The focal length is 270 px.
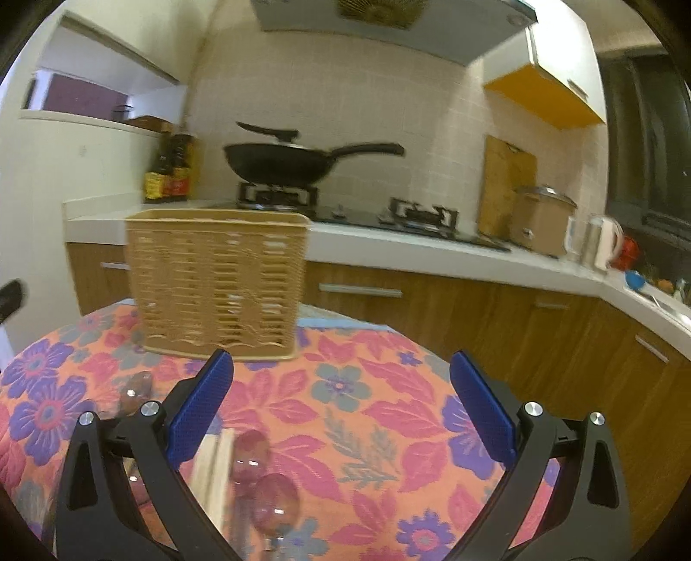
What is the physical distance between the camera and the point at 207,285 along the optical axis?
22.1 cm

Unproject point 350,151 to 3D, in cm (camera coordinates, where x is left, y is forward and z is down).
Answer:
(-1.4, 53.6, -28.5)

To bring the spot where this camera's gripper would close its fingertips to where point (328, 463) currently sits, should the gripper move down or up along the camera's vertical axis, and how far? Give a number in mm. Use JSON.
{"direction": "down", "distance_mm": 99}

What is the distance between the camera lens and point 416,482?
5.90 inches

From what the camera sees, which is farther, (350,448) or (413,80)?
(413,80)

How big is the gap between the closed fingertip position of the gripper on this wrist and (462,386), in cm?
5.9

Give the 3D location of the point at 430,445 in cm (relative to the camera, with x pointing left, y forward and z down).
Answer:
(-7.3, 18.6, 14.0)

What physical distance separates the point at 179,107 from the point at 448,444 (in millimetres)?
1264

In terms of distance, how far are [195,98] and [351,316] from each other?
1.054m

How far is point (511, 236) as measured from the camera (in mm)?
860

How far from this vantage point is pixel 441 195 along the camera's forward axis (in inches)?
39.23

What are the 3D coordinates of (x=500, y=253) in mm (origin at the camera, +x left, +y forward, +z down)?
(-345, 514, -59)

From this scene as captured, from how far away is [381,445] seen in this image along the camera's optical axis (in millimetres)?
184

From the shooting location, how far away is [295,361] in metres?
0.274

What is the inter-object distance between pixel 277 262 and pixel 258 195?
518 mm

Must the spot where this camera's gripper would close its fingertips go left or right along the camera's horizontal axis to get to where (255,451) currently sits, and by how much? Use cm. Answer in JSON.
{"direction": "left", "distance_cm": 6.7}

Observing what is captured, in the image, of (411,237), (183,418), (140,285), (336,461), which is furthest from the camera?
(411,237)

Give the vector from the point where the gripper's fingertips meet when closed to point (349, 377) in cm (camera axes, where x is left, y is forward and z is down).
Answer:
(-0.4, 13.2, 6.4)

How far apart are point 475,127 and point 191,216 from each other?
3.744 ft

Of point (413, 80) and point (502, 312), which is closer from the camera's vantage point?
point (502, 312)

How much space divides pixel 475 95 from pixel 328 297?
1.106m

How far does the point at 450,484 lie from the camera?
146mm

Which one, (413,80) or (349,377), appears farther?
(413,80)

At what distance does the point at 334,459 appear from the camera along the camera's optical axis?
16.7cm

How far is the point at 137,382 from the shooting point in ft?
0.595

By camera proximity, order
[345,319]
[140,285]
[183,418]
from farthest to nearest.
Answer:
[345,319], [140,285], [183,418]

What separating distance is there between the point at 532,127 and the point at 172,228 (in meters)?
1.469
